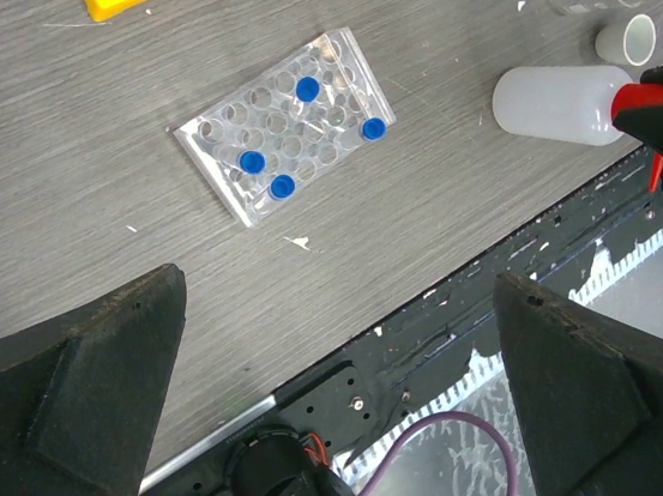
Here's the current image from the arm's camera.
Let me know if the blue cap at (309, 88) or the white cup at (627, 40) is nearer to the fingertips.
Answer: blue cap
